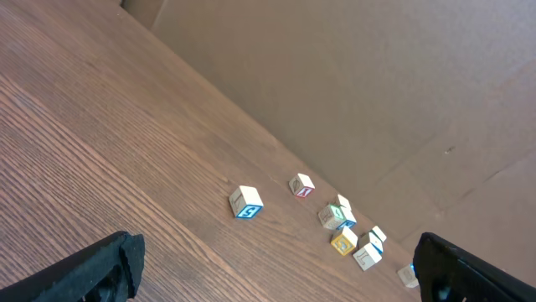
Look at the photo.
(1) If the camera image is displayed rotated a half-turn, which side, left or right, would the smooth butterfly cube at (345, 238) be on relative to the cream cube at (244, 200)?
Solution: Left
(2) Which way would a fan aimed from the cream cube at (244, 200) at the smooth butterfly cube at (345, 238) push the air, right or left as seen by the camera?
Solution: Right
